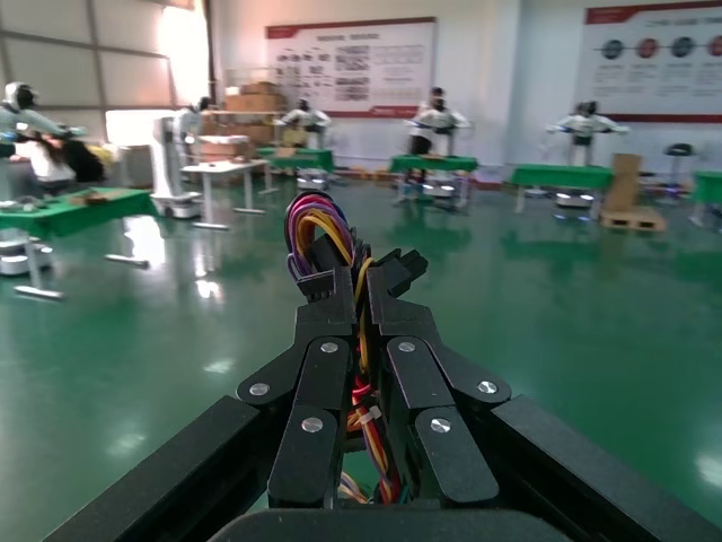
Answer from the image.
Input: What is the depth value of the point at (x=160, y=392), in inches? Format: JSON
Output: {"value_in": 101.3}
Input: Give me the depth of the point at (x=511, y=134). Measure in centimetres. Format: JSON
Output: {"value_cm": 897.2}
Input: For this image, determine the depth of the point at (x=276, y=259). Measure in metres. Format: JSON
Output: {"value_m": 4.792}
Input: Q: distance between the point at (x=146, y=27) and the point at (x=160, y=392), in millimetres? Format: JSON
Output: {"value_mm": 8902}
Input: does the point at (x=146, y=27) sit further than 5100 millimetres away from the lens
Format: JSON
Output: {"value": true}
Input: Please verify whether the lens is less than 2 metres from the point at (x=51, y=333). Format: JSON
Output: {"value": false}
